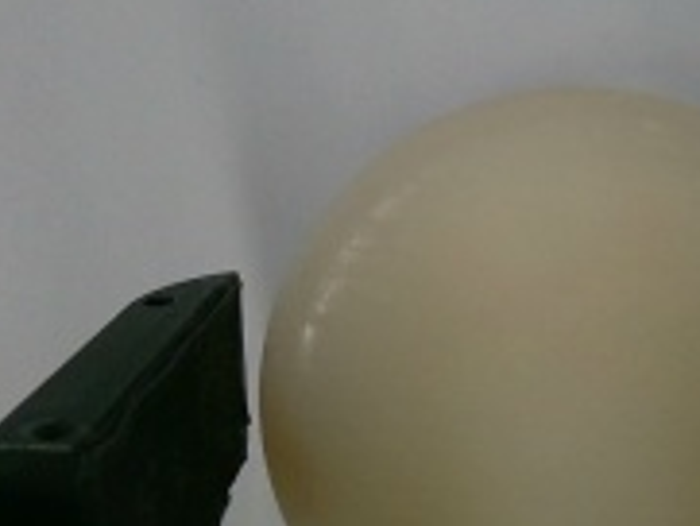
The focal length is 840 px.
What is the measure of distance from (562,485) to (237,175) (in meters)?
0.064

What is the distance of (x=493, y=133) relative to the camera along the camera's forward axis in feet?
0.272

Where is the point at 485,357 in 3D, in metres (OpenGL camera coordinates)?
(0.013, -0.009, -0.079)

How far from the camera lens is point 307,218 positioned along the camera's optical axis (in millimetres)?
119

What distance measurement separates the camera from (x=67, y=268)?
0.126 meters

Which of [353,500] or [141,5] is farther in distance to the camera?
[141,5]

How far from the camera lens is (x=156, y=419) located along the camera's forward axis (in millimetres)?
75

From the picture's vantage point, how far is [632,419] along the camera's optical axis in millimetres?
76

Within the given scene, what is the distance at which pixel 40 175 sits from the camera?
0.413 feet

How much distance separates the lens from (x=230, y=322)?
9.2 centimetres

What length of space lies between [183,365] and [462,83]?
0.056m

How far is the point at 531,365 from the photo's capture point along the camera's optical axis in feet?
0.256

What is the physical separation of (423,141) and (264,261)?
4.9 centimetres

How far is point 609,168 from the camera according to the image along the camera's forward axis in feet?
0.255

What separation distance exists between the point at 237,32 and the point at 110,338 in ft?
0.178

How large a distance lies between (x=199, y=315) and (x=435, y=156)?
28 millimetres

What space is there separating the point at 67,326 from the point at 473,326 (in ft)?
0.231

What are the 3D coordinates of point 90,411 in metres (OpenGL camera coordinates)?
(-0.020, -0.012, -0.069)

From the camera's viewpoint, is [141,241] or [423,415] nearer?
[423,415]

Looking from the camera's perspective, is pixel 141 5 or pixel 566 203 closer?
pixel 566 203

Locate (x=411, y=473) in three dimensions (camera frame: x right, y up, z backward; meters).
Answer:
(0.006, -0.020, -0.081)
